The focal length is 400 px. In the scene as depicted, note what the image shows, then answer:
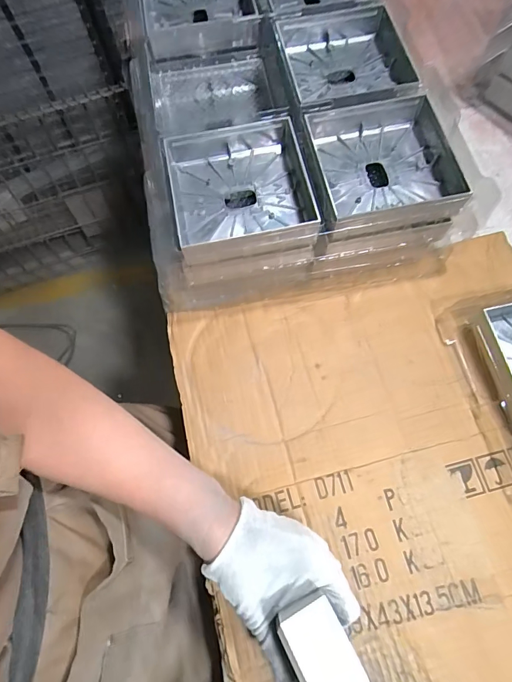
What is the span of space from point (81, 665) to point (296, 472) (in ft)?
0.736

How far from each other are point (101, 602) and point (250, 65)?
0.611m

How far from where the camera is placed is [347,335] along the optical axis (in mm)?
459

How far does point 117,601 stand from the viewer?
1.054ft

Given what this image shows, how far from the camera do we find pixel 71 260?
4.256 feet

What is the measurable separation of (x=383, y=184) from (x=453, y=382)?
0.752ft

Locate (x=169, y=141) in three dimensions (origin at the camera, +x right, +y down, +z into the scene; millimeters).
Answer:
(-91, -210, 423)

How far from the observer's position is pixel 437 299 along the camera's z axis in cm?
47.3

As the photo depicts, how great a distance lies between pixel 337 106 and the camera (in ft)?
1.446

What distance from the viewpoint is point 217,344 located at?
0.453 m

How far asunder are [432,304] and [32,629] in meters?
0.472

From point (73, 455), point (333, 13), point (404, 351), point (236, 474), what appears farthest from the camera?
point (333, 13)

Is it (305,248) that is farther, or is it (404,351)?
(404,351)

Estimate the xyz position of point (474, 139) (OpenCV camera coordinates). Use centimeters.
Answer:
(31.7, -29.1, 58.4)

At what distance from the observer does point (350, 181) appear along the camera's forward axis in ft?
1.433

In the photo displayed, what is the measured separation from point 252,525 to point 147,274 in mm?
1111

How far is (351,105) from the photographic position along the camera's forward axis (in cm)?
44.3

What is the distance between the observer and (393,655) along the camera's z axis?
13.92 inches

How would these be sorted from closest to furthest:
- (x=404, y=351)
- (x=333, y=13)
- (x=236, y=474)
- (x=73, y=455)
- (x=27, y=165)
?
(x=73, y=455)
(x=236, y=474)
(x=404, y=351)
(x=333, y=13)
(x=27, y=165)

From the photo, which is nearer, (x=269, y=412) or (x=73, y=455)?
(x=73, y=455)

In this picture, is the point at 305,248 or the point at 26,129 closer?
the point at 305,248

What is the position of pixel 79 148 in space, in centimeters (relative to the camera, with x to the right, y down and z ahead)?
(-43.7, -47.7, 99.9)

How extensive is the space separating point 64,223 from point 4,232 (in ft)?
0.548
